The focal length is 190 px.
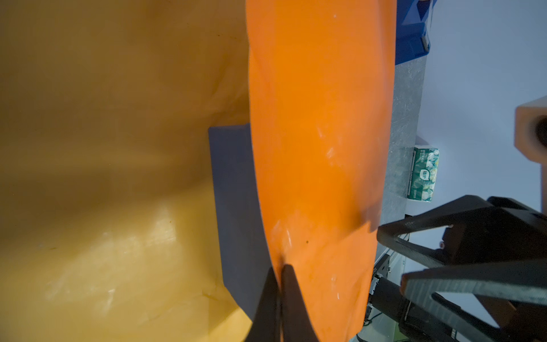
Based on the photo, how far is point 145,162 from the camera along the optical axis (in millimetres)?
114

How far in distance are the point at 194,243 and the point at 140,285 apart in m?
0.037

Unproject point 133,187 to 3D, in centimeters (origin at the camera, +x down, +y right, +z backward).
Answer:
(1.0, -8.4, -11.2)

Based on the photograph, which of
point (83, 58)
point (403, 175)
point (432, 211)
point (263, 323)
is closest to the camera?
point (263, 323)

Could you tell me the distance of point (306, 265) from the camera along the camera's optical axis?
0.113 metres

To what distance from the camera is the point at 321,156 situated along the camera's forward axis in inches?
3.84

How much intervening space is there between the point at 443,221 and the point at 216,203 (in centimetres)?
17.2

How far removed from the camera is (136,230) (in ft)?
0.382

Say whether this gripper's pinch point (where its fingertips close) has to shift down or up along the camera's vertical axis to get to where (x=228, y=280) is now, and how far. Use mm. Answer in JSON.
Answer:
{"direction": "down", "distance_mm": 32}

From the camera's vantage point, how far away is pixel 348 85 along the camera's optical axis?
97mm

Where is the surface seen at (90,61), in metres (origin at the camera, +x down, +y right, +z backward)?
(-0.048, -0.090, -0.093)

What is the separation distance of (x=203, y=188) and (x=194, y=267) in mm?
57

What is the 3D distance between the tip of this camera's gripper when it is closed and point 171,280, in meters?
0.087

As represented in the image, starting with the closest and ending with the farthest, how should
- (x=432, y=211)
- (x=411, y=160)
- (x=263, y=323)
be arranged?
(x=263, y=323)
(x=432, y=211)
(x=411, y=160)

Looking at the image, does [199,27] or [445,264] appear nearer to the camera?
[199,27]

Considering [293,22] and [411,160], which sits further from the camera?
[411,160]

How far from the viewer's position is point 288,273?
0.276 feet

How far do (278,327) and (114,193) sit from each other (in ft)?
0.350

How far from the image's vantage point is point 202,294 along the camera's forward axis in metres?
0.152

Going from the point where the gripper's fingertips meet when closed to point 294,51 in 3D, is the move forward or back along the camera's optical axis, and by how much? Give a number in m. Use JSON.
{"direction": "back", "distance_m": 0.017}

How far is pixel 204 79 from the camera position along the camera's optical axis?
12.8 centimetres

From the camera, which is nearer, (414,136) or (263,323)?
(263,323)

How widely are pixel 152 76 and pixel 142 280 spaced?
117 mm

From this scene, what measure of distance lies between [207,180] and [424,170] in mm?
599

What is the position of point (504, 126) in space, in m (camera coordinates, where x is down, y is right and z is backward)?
(-0.096, 0.553, -0.468)

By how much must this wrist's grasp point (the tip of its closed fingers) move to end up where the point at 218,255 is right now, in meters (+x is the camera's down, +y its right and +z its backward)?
(0.016, -0.047, -0.063)

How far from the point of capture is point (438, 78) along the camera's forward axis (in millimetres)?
519
